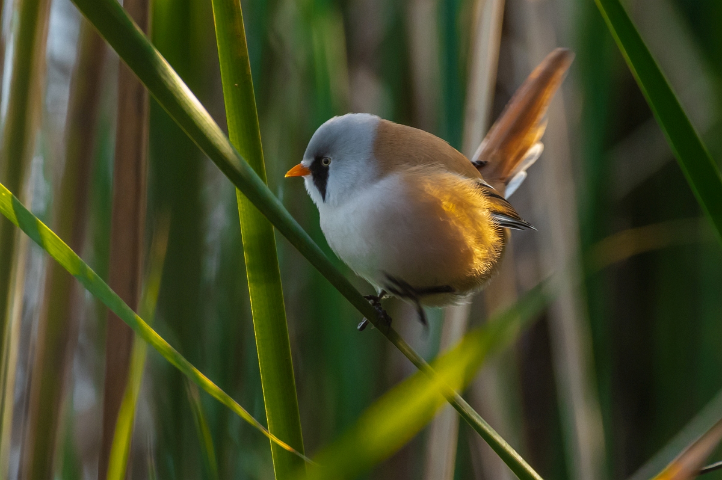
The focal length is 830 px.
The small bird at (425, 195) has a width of 7.0 centimetres.
